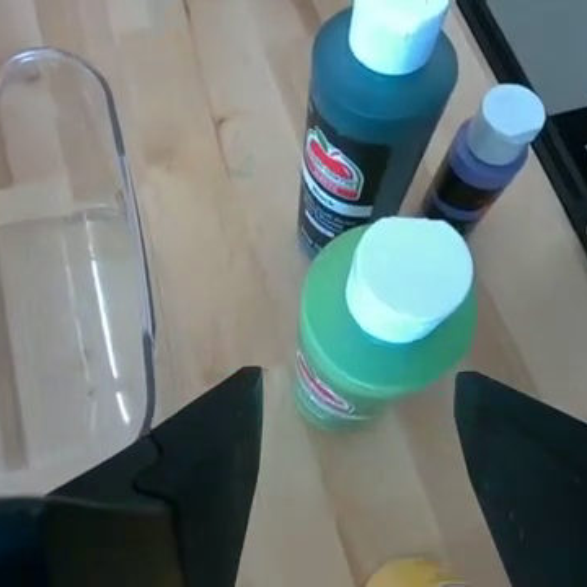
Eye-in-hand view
Measured at the fingertips, my distance to the green paint bottle @ column 390, row 310 is 2 centimeters.
The lateral offset of the blue bottle @ column 382, row 49 from the gripper fingertips is 1 centimeter right.
Judging by the wrist camera, the tool tip reaches alignment with the blue bottle @ column 382, row 49 by moving up.
